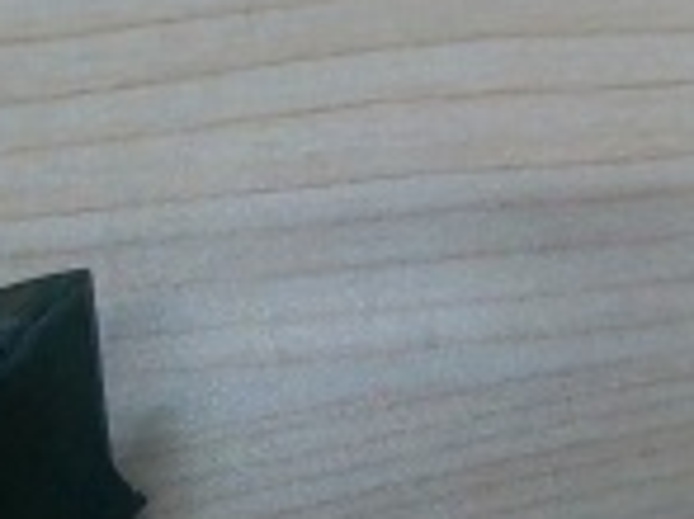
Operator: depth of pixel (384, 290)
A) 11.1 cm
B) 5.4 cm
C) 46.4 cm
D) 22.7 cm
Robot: A
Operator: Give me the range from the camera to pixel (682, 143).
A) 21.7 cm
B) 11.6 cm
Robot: B
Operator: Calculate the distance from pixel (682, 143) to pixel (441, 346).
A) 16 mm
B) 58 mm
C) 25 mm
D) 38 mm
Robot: D
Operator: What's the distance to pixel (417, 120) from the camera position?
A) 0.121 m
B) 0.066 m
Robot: A
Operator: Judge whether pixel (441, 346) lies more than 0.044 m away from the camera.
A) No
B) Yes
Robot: B
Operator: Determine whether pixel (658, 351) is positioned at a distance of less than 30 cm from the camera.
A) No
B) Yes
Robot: B
